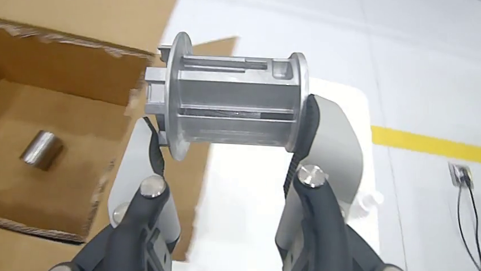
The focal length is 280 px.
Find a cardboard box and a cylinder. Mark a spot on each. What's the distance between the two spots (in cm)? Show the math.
Cardboard box: pixel (32, 46), depth ~ 37.4 cm
Cylinder: pixel (47, 145), depth ~ 40.5 cm
Difference in the image plane ~ 14.3 cm
Depth difference = 40.5 - 37.4 = 3.1 cm
Straight-line distance = sqrt(difference in the image plane**2 + depth difference**2) = sqrt(14.3**2 + 3.1**2) = 14.6 cm
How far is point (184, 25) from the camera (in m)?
1.401
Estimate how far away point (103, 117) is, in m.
0.466
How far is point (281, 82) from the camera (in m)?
0.114
